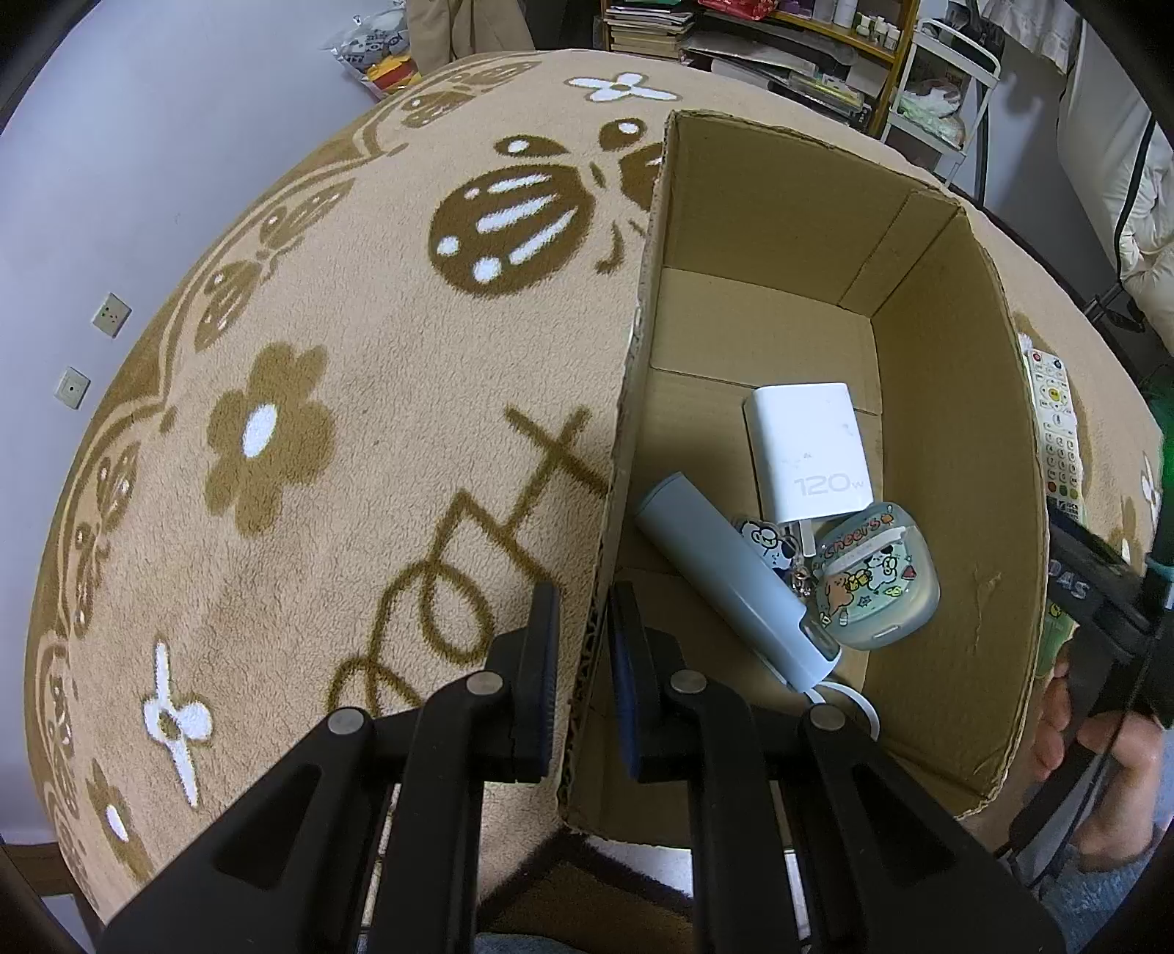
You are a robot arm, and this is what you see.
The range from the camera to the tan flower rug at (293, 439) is 22 cm.
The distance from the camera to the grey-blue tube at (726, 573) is 17 cm.
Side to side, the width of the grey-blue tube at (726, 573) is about 3 cm.
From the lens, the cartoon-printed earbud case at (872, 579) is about 14 cm away.
